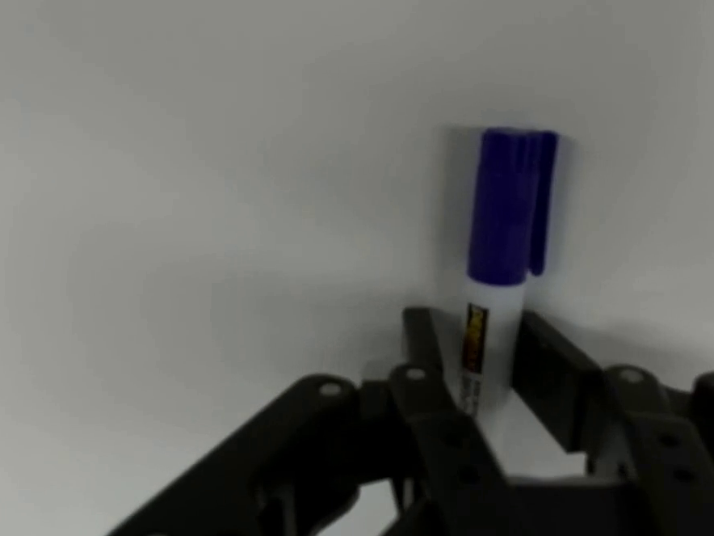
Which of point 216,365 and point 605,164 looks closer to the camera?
point 605,164

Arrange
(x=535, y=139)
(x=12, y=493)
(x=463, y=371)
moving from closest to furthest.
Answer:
(x=535, y=139) < (x=463, y=371) < (x=12, y=493)

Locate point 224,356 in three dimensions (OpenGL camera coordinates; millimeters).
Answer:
(-41, -27, -182)

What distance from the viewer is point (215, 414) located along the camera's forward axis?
19.0 centimetres

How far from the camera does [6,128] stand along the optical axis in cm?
16.4

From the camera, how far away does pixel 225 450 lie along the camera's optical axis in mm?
101

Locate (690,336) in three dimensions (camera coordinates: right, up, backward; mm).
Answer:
(95, -20, -166)

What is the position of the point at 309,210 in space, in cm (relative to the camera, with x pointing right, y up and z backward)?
(-1.3, 1.6, -16.4)

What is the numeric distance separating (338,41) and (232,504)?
4.34 inches

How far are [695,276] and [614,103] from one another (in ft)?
0.174

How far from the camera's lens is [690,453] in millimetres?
92

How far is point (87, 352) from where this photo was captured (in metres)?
0.186

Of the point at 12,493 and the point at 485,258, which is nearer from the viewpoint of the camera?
the point at 485,258

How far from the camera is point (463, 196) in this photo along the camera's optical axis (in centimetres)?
15.9

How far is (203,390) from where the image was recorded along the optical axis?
0.187 meters

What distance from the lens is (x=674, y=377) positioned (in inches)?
6.72

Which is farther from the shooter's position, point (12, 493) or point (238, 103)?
point (12, 493)

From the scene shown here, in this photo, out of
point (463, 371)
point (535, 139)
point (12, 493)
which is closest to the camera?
point (535, 139)

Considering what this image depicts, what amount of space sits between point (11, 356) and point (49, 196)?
57 mm

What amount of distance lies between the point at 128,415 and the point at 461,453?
0.136 metres

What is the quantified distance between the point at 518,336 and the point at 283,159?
0.263ft

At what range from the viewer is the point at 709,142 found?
148mm

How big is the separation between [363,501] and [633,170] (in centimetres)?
13.1
